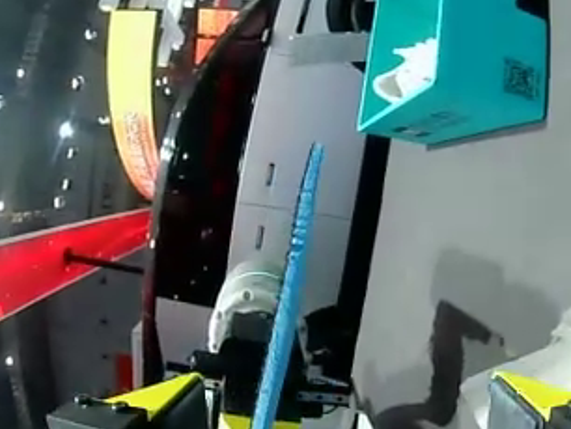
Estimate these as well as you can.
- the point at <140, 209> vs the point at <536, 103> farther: the point at <140, 209>
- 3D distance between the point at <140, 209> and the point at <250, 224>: 4.2 m
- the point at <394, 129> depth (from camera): 0.6 m
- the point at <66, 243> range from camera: 5.5 m
